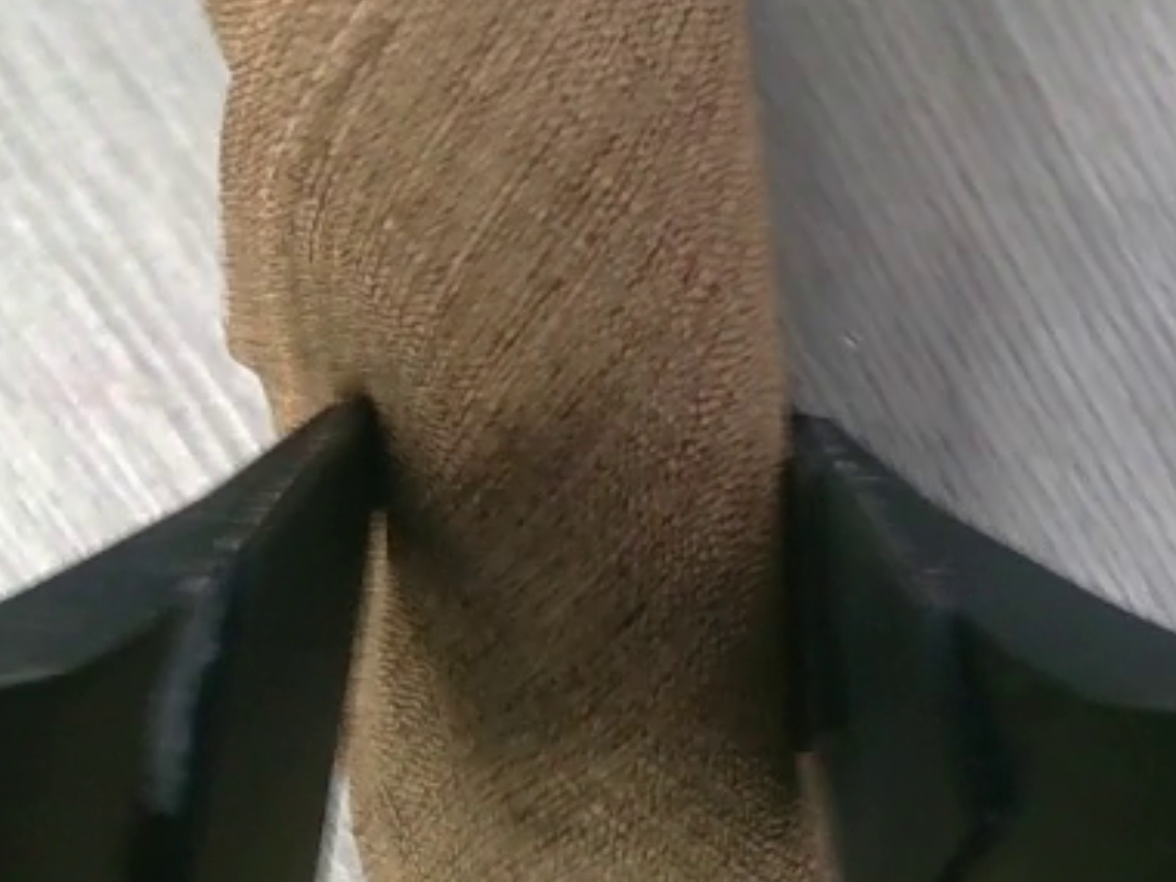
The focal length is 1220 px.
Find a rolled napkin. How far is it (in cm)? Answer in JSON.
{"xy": [490, 85], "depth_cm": 12.3}
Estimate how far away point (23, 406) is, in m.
0.16
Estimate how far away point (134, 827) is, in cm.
7.3
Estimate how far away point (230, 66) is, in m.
0.13
